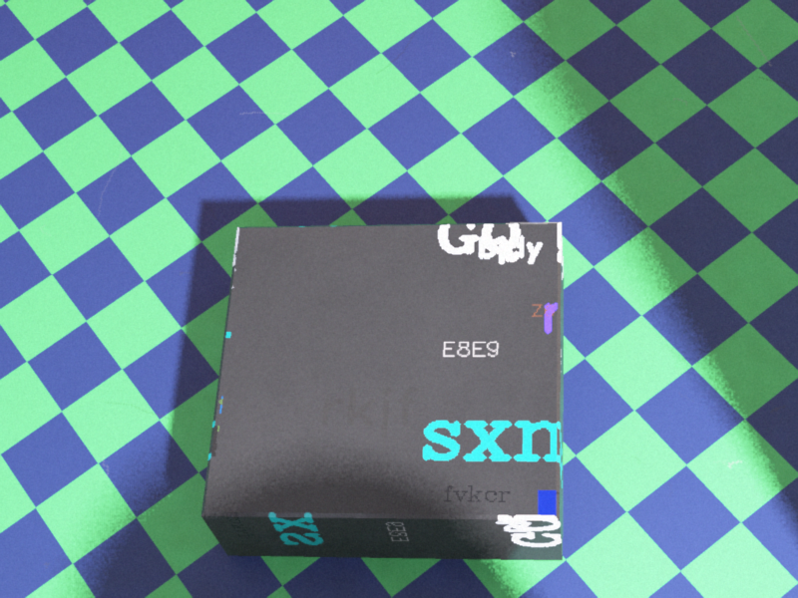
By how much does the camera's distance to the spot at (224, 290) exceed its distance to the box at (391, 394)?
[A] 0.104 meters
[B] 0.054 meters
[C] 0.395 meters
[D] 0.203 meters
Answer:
[B] 0.054 meters
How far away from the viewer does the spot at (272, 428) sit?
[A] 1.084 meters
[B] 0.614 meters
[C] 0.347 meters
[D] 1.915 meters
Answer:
[C] 0.347 meters
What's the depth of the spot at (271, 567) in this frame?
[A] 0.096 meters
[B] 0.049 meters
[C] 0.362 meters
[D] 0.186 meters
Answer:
[C] 0.362 meters
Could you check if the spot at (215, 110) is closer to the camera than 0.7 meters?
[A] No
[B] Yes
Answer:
[B] Yes
